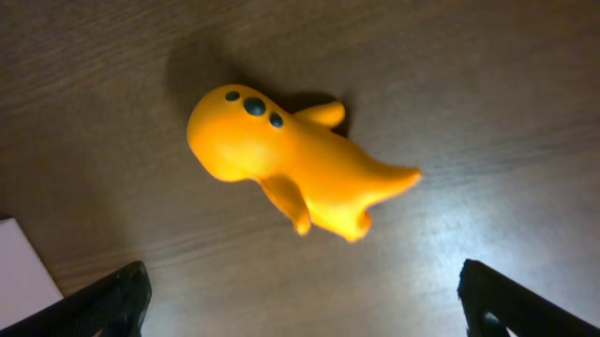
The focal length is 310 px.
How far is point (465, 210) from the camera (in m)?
0.256
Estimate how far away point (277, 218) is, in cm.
26.5
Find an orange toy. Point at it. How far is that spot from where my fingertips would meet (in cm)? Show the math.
Where the fingertips would meet: pixel (296, 279), depth ~ 9.5 cm
Orange toy: pixel (261, 144), depth ~ 17.9 cm
Forward = object depth - fingertip depth = 17.9 - 9.5 = 8.4 cm
Right of the fingertips ~ -2.1 cm
Down from the fingertips ~ -4.8 cm
Total distance = sqrt(forward**2 + right**2 + down**2) = sqrt(8.4**2 + (-2.1)**2 + (-4.8)**2) = 9.9 cm
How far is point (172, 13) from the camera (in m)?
0.218
